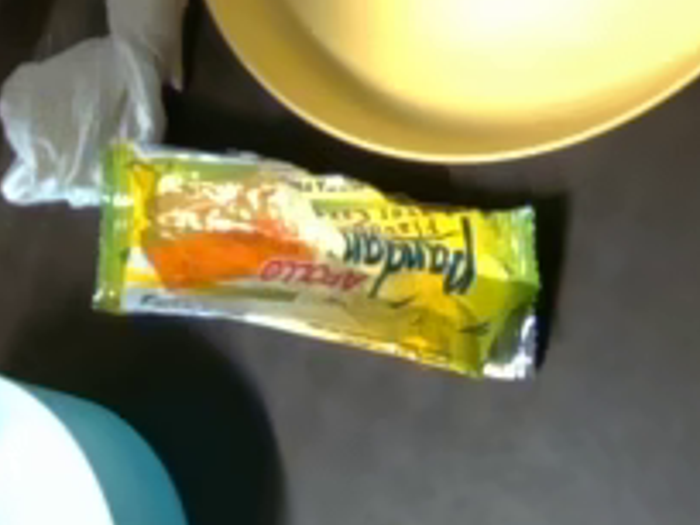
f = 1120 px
distance from camera to pixel [217, 300], in mm?
In camera coordinates, pixel [217, 300] has a depth of 316 mm.
the depth at pixel [492, 464], in mm?
From the viewpoint of this photo, pixel [492, 464] is 286 mm away.
distance from camera to pixel [502, 214], in mm?
Pixel [502, 214] sits 280 mm from the camera.
Between pixel [317, 416] and pixel [502, 214], what's the distance, in mm?
distance from pixel [317, 416] to pixel [502, 214] is roughly 79 mm
Pixel [561, 77] is how far from the camera, in mm?
From the viewpoint of this photo, pixel [561, 77] is 278 mm away.
Guess how far pixel [440, 410] is from the lens. (in mm)
Pixel [440, 410] sits 294 mm from the camera.
how far pixel [492, 464] from pixel [440, 410]
(in mm)
A string stretched from pixel [492, 464] to pixel [440, 410] would measure 19 mm.
